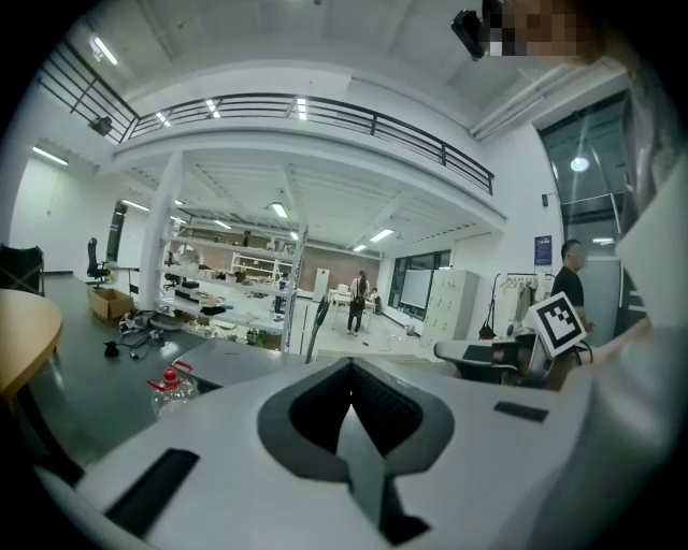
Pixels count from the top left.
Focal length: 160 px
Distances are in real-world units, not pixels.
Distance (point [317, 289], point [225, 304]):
3829 millimetres
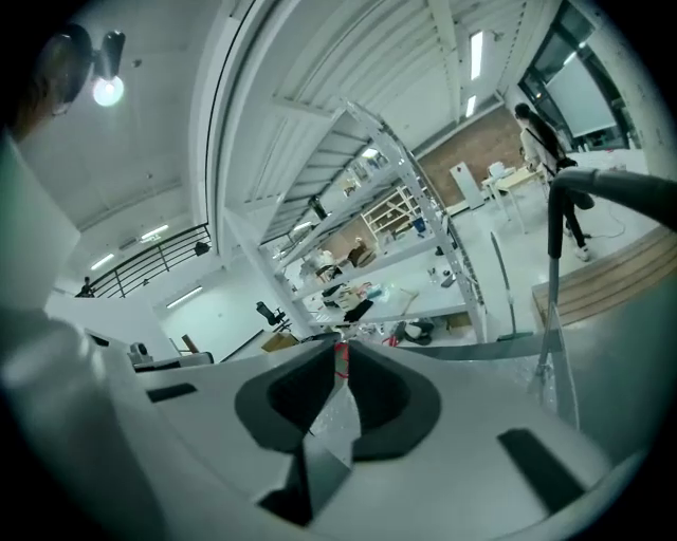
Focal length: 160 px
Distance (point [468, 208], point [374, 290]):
4937 millimetres
